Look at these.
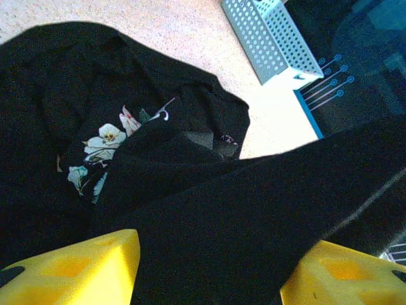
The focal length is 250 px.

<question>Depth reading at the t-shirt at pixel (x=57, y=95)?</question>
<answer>246 mm</answer>
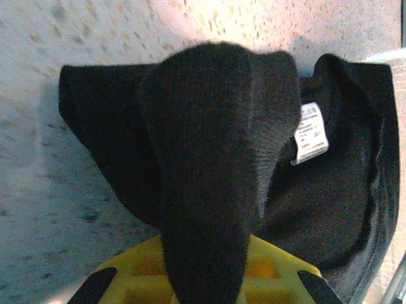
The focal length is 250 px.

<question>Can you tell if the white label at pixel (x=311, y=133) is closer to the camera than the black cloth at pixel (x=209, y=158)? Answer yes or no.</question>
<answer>no</answer>
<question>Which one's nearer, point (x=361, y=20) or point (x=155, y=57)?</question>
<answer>point (x=155, y=57)</answer>
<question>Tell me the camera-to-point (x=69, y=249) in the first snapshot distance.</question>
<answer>74 mm</answer>
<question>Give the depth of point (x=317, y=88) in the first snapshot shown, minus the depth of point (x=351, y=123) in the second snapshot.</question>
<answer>581 mm</answer>
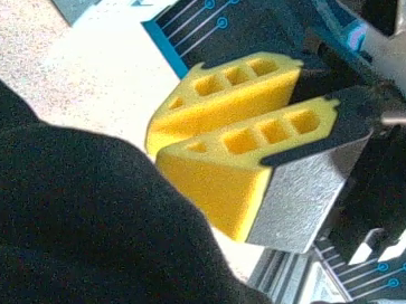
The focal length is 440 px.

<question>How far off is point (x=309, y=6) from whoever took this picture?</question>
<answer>652 mm</answer>
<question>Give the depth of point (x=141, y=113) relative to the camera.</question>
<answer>576 mm</answer>
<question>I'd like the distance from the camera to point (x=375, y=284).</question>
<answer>733 mm</answer>
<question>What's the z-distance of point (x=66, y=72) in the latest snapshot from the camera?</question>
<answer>508 mm</answer>
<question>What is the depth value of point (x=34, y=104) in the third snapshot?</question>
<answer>447 mm</answer>
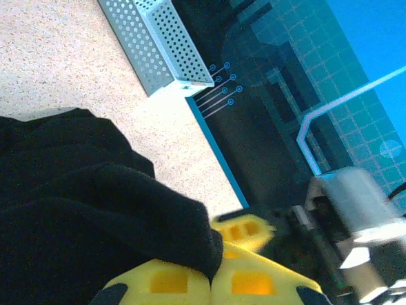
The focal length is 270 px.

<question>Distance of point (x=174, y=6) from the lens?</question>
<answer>773 mm</answer>
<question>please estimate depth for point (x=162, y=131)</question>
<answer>580 mm</answer>
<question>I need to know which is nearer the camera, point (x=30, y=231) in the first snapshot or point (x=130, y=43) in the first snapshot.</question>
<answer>point (x=30, y=231) in the first snapshot</answer>
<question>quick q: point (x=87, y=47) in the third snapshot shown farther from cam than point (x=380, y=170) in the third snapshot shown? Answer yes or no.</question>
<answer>yes</answer>
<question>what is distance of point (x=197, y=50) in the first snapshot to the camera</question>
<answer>502 mm</answer>
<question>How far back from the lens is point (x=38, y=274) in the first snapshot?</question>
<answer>61 mm</answer>
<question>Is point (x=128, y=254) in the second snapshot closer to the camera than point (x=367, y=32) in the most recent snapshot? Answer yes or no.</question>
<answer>yes</answer>
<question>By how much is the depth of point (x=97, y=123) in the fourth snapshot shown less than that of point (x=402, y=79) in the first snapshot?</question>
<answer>215 mm</answer>
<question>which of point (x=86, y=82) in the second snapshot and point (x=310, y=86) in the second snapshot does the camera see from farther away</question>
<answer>point (x=310, y=86) in the second snapshot</answer>
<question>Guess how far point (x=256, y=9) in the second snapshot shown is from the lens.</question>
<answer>152 mm</answer>
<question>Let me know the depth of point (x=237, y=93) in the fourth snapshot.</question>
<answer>741 mm</answer>
